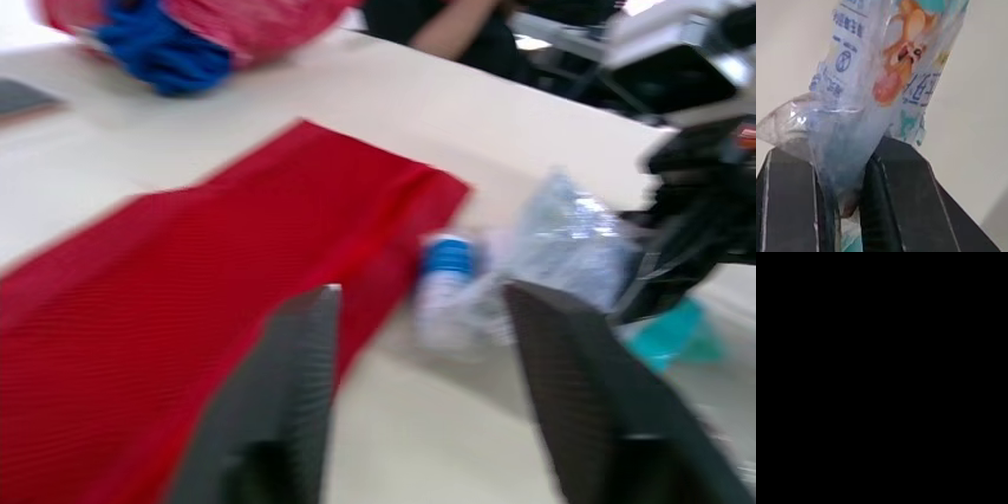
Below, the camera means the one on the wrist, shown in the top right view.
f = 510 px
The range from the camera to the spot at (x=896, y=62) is 8 cm.
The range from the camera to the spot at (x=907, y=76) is 8 cm.
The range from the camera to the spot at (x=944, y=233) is 7 cm.
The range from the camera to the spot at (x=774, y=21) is 26 cm.
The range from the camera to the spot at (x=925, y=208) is 7 cm.
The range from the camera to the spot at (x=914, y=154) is 8 cm.
